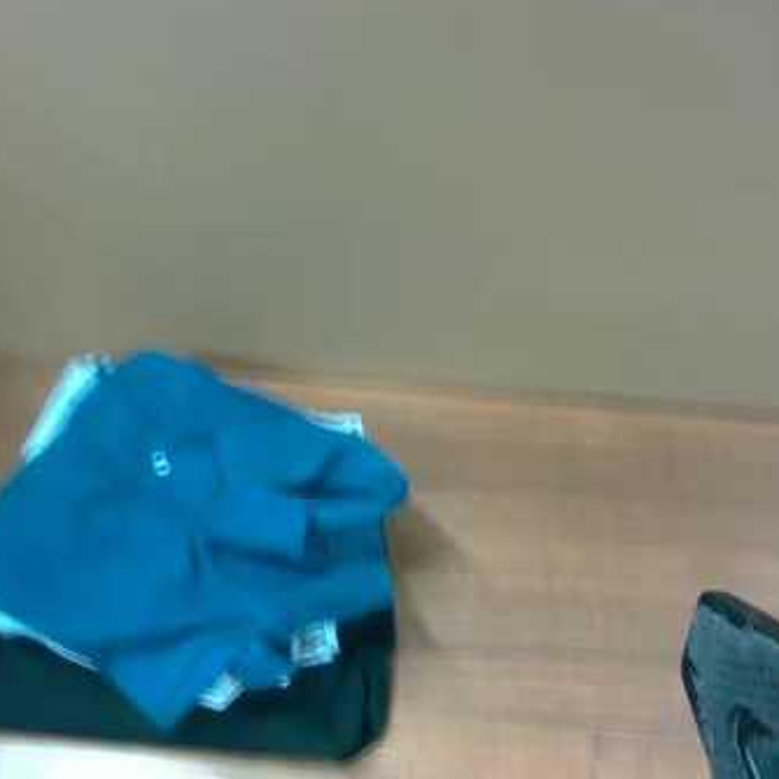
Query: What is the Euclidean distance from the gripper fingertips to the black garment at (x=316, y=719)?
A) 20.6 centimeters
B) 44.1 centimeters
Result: B)
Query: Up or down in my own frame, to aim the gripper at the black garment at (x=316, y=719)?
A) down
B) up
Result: A)
